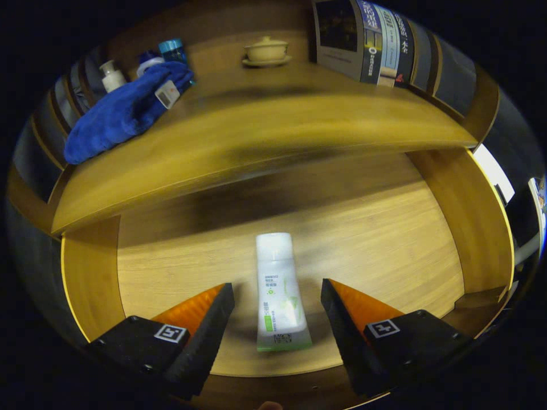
Of the surface at (376, 103) and the wooden countertop at (271, 131), the one in front from the camera's view is the wooden countertop at (271, 131).
Of the surface at (229, 130) and the surface at (245, 166), the one in front from the camera's view is the surface at (245, 166).
Of the surface at (192, 149) and the surface at (129, 145), the one in front from the camera's view is the surface at (192, 149).
Of the surface at (258, 113) and the surface at (234, 144), the one in front from the camera's view is the surface at (234, 144).
Measured in 3D, the distance from the surface at (258, 113) to the wooden countertop at (271, 131) is 4 cm.
